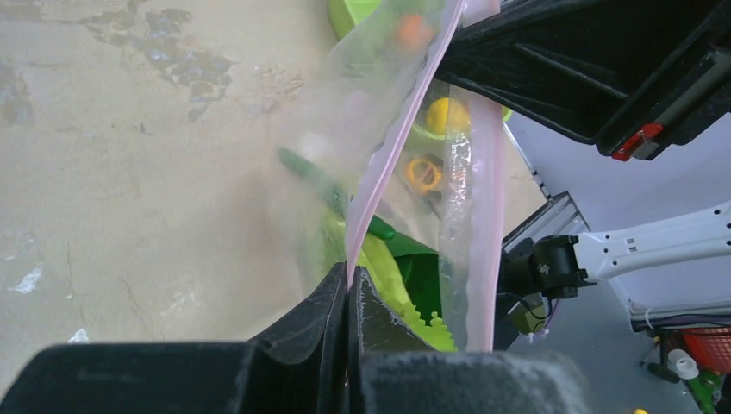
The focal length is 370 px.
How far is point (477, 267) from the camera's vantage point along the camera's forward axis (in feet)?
0.571

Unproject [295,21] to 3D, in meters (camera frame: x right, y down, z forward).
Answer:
(-0.122, -0.302, 0.599)

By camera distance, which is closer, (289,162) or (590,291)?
(289,162)

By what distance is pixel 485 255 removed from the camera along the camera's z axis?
0.173m

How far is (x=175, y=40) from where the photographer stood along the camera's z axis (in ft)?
1.605

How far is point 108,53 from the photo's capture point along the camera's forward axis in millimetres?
442

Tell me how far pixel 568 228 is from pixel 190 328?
2.355 feet

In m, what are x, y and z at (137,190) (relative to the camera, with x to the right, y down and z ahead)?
(-0.258, -0.020, 0.409)

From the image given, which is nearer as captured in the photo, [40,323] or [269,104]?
[40,323]

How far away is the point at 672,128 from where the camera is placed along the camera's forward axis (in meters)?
0.140

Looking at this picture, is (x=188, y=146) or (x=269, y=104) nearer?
(x=188, y=146)

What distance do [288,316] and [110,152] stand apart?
0.426m

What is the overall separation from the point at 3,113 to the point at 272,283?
323 mm

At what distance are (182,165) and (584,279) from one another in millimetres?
532

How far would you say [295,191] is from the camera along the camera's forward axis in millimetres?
484

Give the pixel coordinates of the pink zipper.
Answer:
(392, 147)

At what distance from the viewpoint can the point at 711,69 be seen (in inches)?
4.79

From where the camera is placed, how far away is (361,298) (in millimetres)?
103
